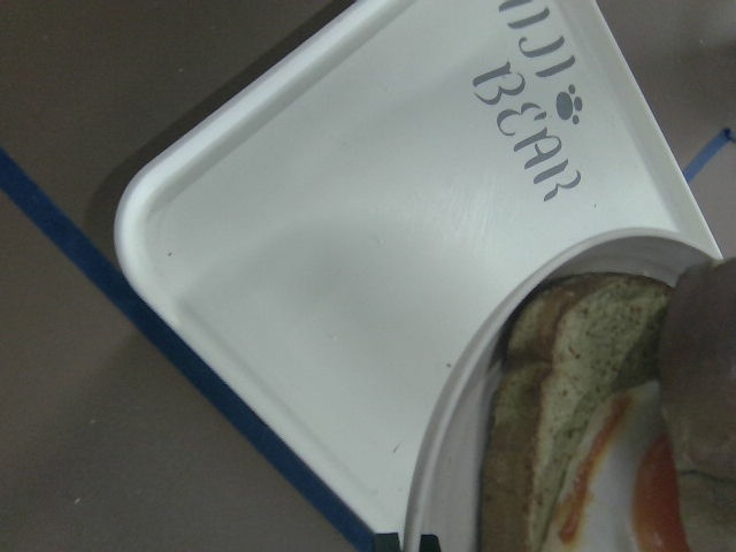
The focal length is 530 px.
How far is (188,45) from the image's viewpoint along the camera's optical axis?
0.621 ft

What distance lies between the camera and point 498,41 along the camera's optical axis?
24.4cm

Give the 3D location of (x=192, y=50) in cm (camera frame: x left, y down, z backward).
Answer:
(6.2, -8.1, -19.0)

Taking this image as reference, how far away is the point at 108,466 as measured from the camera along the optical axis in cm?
17.9

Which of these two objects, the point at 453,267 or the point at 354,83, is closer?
the point at 354,83

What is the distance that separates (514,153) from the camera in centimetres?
24.9

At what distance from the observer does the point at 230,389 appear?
19.6 centimetres

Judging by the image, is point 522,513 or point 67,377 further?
point 67,377

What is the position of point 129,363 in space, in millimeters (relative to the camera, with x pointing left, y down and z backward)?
(81, 29, -181)

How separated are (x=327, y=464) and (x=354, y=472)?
0.50 inches

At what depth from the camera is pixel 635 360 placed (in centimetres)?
16.6

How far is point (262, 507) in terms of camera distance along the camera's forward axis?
7.93 inches

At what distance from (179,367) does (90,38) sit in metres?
0.114

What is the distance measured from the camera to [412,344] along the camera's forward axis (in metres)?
0.227

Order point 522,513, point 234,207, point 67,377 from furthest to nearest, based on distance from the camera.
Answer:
point 234,207
point 67,377
point 522,513

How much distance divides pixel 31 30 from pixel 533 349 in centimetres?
18.8

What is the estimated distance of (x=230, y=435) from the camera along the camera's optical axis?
19.6 centimetres

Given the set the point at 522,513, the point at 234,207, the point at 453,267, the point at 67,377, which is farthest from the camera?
the point at 453,267

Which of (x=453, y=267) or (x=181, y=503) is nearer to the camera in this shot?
(x=181, y=503)

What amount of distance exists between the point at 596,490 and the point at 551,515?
0.018 metres

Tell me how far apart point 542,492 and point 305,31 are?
181 mm

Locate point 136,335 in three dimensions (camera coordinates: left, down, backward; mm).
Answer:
(79, 19, -182)

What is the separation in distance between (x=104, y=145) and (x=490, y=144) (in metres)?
0.158
